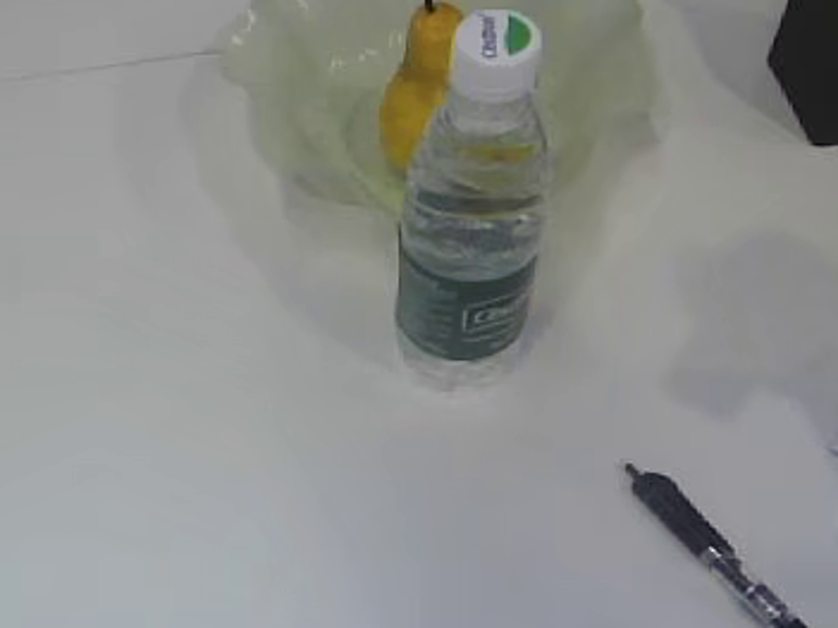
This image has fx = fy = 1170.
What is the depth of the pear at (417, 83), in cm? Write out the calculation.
Real span ≈ 8.2 cm
Edge pixels: (389, 164), (447, 2)
Span in pixels = √((447 − 389)² + (164 − 2)²) = 172 px
Depth = focal length × real span ÷ span in pixels = 1170 × 8.2 ÷ 172 = 55.8 cm
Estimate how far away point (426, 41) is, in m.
0.569
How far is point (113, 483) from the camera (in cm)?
54.4
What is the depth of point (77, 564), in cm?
52.3
